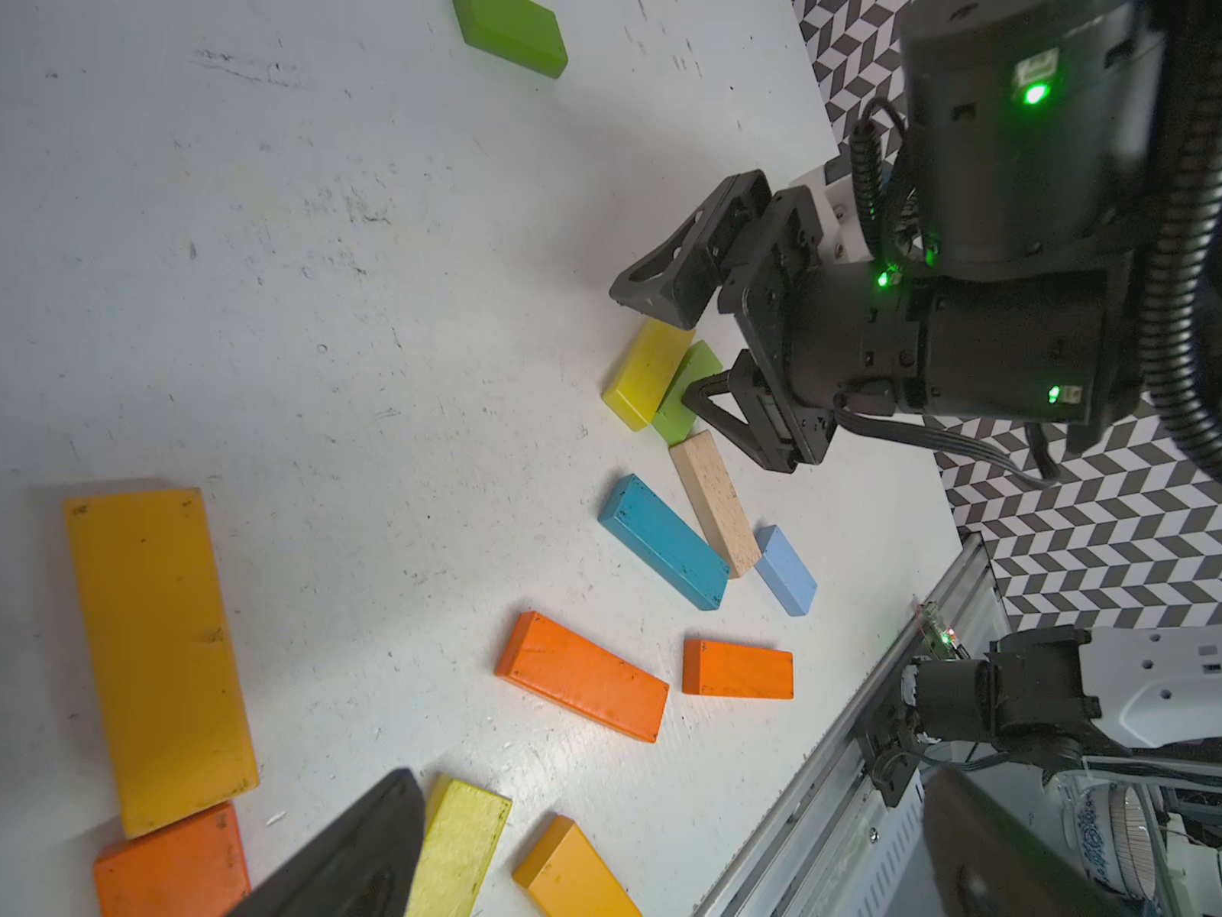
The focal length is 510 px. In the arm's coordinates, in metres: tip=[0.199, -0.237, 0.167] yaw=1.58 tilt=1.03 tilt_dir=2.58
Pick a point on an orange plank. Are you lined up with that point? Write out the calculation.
Orange plank: at (554, 660)
Going straight down, the gripper lands at: (398, 729)
Offset right in the picture ≈ 0.060 m
Offset up in the picture ≈ 0.024 m
Picture right, in the arm's axes = (cos(yaw), sin(yaw)) = (cos(1.58), sin(1.58)) = (-0.009, 1.000)
Picture up, in the arm's axes = (-sin(yaw), cos(yaw)) = (-1.000, -0.009)
Move = offset right × picture right + offset up × picture up = 0.060 × (-0.009, 1.000) + 0.024 × (-1.000, -0.009) = (-0.025, 0.060) m
Target = tip + move = (0.199, -0.237) + (-0.025, 0.060) = (0.174, -0.177) m
Distance to move = √((-0.025)² + 0.060²) = 0.065 m
Lined up (within 0.02 m)? 0.065 ≥ 0.02, so no
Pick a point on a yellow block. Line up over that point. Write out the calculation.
Yellow block: at (161, 651)
Going straight down, the gripper lands at: (398, 729)
Offset right in the picture ≈ -0.074 m
Offset up in the picture ≈ 0.025 m
Picture right, in the arm's axes = (cos(yaw), sin(yaw)) = (cos(1.58), sin(1.58)) = (-0.009, 1.000)
Picture up, in the arm's axes = (-sin(yaw), cos(yaw)) = (-1.000, -0.009)
Move = offset right × picture right + offset up × picture up = -0.074 × (-0.009, 1.000) + 0.025 × (-1.000, -0.009) = (-0.024, -0.074) m
Target = tip + move = (0.199, -0.237) + (-0.024, -0.074) = (0.175, -0.311) m
Distance to move = √((-0.024)² + (-0.074)²) = 0.078 m
Lined up already (within 0.02 m)? 0.078 ≥ 0.02, so no
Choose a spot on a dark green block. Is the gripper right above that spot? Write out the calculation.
Dark green block: at (512, 30)
Going straight down, the gripper lands at: (398, 729)
Offset right in the picture ≈ 0.001 m
Offset up in the picture ≈ 0.341 m
Picture right, in the arm's axes = (cos(yaw), sin(yaw)) = (cos(1.58), sin(1.58)) = (-0.009, 1.000)
Picture up, in the arm's axes = (-sin(yaw), cos(yaw)) = (-1.000, -0.009)
Move = offset right × picture right + offset up × picture up = 0.001 × (-0.009, 1.000) + 0.341 × (-1.000, -0.009) = (-0.341, -0.002) m
Target = tip + move = (0.199, -0.237) + (-0.341, -0.002) = (-0.142, -0.239) m
Distance to move = √((-0.341)² + (-0.002)²) = 0.341 m
Lined up (within 0.02 m)? 0.341 ≥ 0.02, so no
